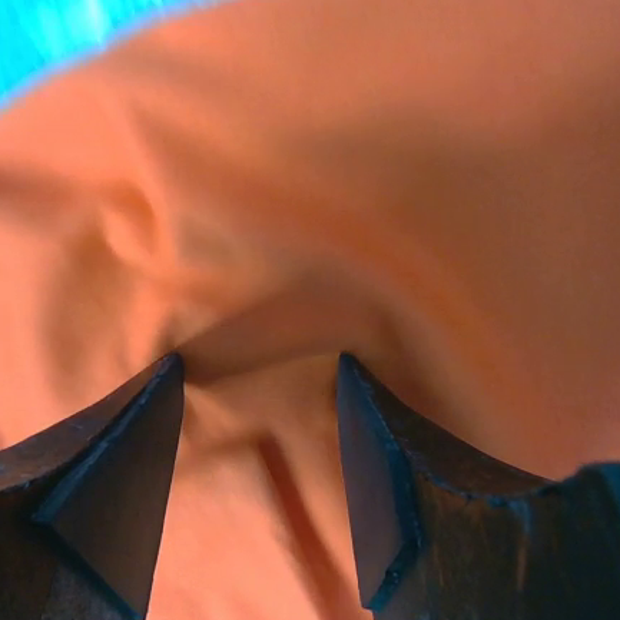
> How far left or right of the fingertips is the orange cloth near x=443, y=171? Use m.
0.040 meters to the right
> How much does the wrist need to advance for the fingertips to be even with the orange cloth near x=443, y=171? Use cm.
~1.7 centimeters
